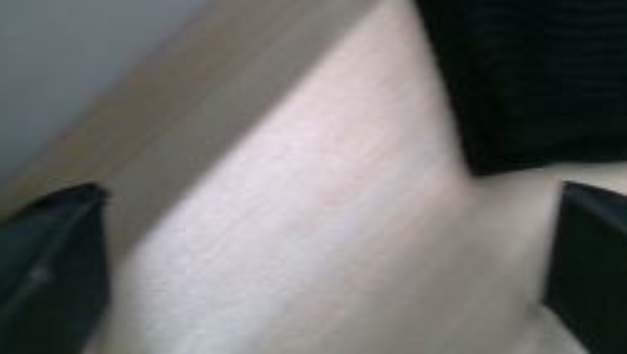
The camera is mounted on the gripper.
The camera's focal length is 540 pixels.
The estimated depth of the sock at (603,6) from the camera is 0.127 m.
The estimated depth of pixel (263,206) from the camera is 0.108 m.
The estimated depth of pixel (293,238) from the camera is 0.106 m.
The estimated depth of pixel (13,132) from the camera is 0.090 m.
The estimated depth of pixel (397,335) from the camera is 0.102 m.
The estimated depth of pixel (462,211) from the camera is 0.113 m.
